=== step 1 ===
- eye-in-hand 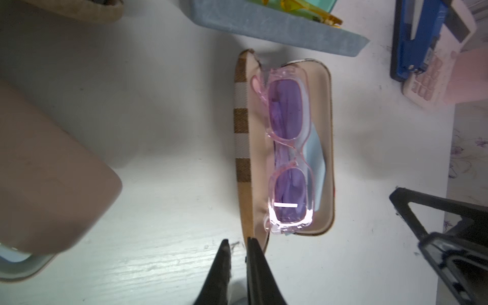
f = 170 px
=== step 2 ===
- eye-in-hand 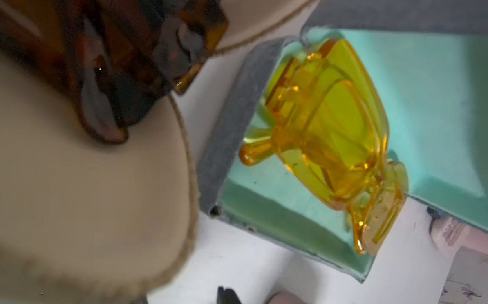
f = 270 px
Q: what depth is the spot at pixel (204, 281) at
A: ~11.6 centimetres
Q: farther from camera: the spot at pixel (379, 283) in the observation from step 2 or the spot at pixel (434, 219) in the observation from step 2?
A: the spot at pixel (434, 219) in the observation from step 2
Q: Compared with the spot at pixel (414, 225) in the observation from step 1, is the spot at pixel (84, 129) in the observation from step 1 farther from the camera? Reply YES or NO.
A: NO
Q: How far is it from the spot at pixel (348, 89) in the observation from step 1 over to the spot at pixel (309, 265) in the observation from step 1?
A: ~22.3 centimetres
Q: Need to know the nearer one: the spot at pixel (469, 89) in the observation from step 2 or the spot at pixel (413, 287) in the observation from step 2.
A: the spot at pixel (469, 89) in the observation from step 2
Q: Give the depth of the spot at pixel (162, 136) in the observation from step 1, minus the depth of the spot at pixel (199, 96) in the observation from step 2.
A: 4.8 centimetres
